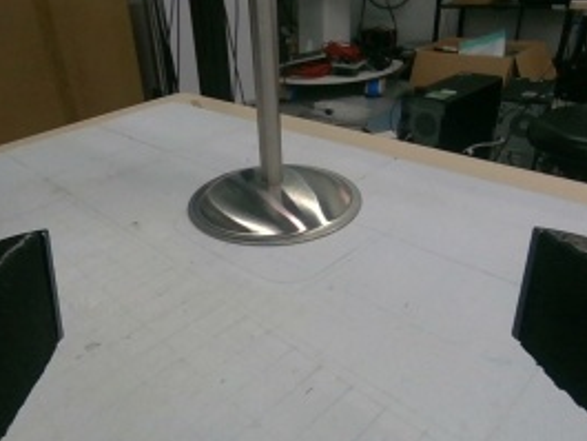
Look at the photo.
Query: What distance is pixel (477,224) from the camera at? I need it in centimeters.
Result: 37.2 cm
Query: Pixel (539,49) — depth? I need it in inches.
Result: 98.5 in
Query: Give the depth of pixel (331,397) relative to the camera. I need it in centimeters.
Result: 23.2 cm
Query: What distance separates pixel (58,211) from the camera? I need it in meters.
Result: 0.418 m
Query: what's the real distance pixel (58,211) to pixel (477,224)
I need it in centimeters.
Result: 35.1 cm
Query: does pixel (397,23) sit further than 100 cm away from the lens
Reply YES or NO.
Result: YES
